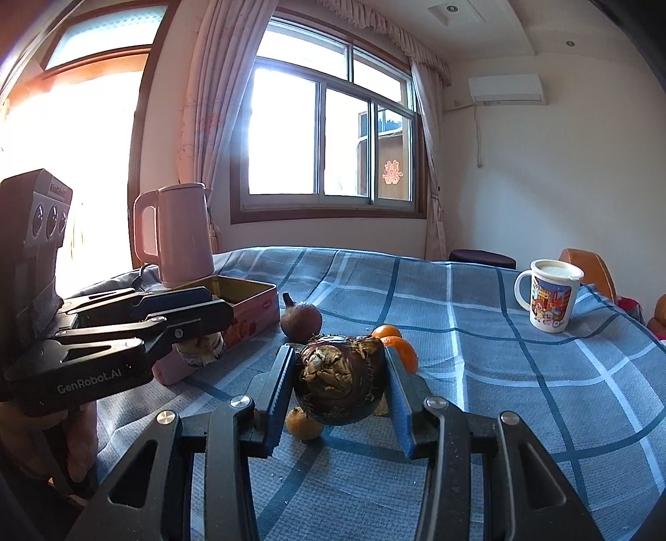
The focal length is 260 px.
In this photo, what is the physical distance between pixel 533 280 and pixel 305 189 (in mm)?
1506

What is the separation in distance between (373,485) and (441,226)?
2.520 m

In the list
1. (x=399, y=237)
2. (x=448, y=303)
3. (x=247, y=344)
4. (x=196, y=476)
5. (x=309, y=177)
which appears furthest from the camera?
(x=399, y=237)

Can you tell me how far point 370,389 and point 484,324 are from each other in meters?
0.313

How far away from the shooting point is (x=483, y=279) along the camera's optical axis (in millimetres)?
417

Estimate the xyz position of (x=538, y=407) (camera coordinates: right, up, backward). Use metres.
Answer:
(0.187, -0.111, -0.161)

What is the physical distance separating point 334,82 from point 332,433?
6.549 ft

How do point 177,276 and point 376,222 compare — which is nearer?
point 177,276

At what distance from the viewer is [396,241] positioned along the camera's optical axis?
6.979 feet

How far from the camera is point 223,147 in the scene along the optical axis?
0.984 m

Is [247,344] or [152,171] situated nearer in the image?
[247,344]

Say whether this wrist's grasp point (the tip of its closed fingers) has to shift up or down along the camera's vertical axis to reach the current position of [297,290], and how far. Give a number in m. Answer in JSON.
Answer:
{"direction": "up", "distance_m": 0.029}

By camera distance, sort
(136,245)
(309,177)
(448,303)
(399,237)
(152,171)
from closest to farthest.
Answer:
(448,303) < (136,245) < (152,171) < (309,177) < (399,237)

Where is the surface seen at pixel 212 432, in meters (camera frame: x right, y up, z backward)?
(-0.036, -0.043, -0.060)

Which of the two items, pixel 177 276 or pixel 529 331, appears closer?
pixel 529 331

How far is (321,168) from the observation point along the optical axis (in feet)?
5.105

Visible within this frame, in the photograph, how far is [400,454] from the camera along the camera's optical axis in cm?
14.3

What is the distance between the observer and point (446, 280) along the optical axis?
43.7cm

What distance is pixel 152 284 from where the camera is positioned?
0.499 m

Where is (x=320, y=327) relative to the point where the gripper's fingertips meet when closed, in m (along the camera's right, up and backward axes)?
(-0.019, -0.011, -0.166)

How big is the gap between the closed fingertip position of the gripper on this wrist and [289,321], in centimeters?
16.2

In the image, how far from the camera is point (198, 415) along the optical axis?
0.233ft

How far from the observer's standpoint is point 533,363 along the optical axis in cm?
22.6

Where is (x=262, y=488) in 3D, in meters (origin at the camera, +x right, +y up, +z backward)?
(-0.045, -0.123, -0.115)

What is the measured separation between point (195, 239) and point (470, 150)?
2.606 metres

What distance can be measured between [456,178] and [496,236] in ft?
2.363

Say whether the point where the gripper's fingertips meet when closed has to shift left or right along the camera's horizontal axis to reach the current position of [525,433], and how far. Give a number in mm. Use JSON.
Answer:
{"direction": "right", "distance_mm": 57}
